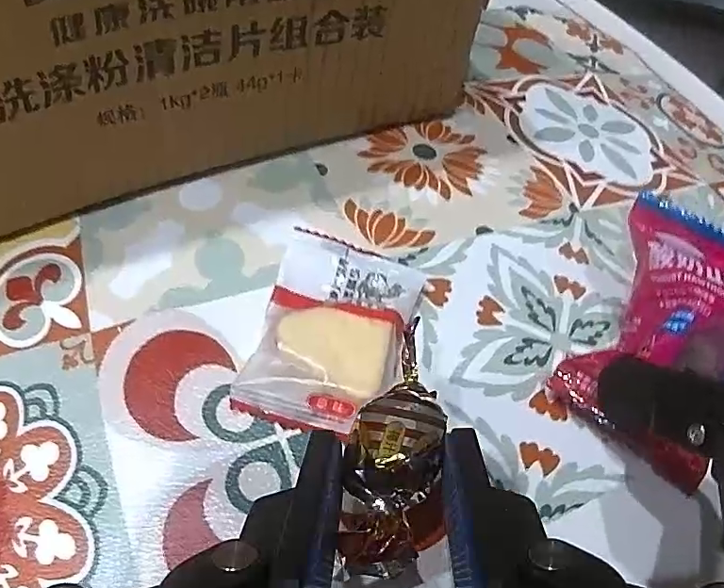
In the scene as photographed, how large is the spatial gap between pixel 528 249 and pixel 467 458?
0.116m

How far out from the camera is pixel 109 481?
0.135 meters

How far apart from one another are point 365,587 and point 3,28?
0.175 metres

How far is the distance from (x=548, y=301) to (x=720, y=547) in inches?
3.92

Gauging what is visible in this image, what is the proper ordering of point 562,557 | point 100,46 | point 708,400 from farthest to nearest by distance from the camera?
point 100,46 > point 708,400 > point 562,557

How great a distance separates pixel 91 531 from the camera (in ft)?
0.413

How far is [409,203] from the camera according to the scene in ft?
0.694

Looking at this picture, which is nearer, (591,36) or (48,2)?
(48,2)

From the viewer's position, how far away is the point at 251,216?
20.0 cm

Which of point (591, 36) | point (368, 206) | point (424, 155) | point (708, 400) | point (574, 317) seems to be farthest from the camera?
point (591, 36)

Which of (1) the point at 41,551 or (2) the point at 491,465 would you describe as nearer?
(1) the point at 41,551

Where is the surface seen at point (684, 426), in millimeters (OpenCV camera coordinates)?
(76, 31, 119)

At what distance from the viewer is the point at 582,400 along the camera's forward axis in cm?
15.7

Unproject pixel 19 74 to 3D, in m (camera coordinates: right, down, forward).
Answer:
(-0.101, -0.064, 0.139)

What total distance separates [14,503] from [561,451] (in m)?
0.152

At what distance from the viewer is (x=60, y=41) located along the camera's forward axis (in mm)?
139

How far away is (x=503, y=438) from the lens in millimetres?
155

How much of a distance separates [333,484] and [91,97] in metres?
0.137

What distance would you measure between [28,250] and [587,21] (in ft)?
1.255

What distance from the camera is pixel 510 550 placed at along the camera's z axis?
0.079m

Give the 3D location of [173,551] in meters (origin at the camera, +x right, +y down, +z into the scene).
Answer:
(-0.046, 0.062, 0.126)

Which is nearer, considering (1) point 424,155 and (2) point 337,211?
(2) point 337,211

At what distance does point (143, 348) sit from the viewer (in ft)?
0.531
